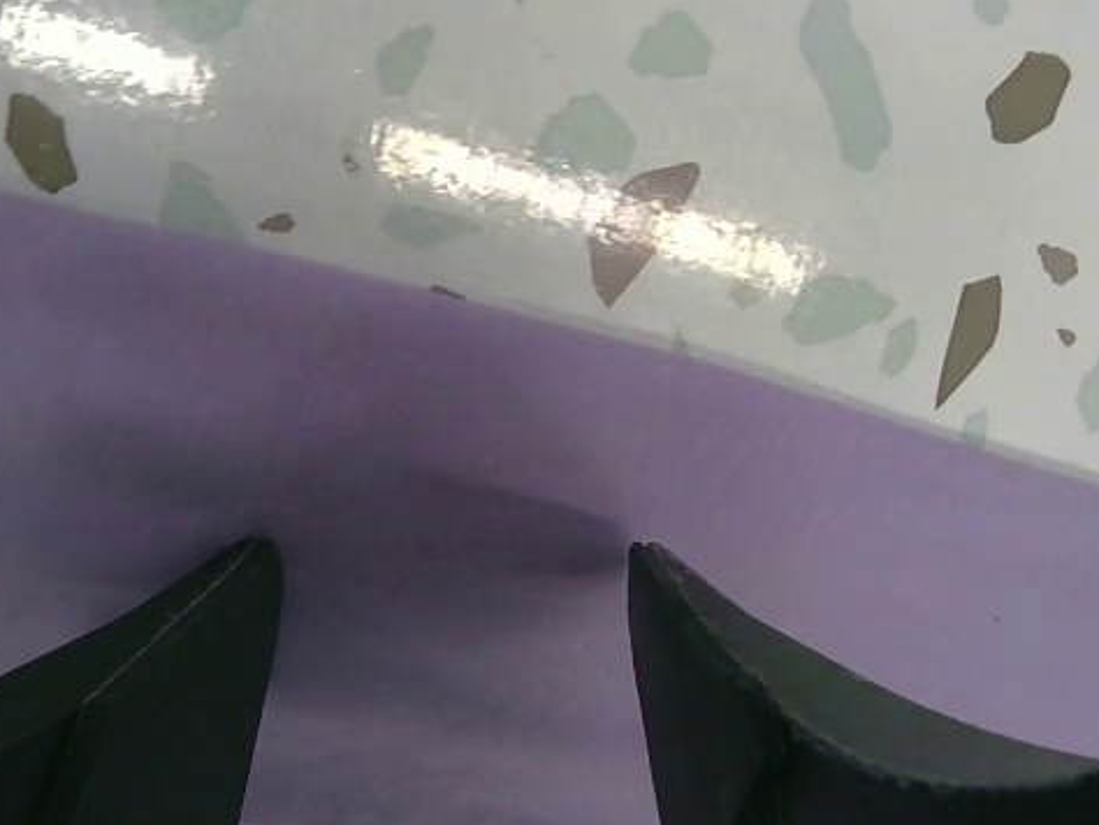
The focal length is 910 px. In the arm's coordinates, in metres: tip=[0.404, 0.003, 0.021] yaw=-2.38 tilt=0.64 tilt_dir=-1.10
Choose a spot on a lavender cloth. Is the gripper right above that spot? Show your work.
Lavender cloth: pixel (17, 404)
Going straight down, the gripper lands at: (439, 536)
Offset right in the picture ≈ -0.066 m
Offset up in the picture ≈ 0.027 m
Picture right, in the arm's axes = (cos(yaw), sin(yaw)) = (cos(-2.38), sin(-2.38)) = (-0.724, -0.690)
Picture up, in the arm's axes = (-sin(yaw), cos(yaw)) = (0.690, -0.724)
Move = offset right × picture right + offset up × picture up = -0.066 × (-0.724, -0.690) + 0.027 × (0.690, -0.724) = (0.066, 0.026) m
New position = tip + move = (0.404, 0.003) + (0.066, 0.026) = (0.470, 0.029) m
Length of the move = √(0.066² + 0.026²) = 0.071 m
Lined up (within 0.02 m)? 0.071 ≥ 0.02, so no
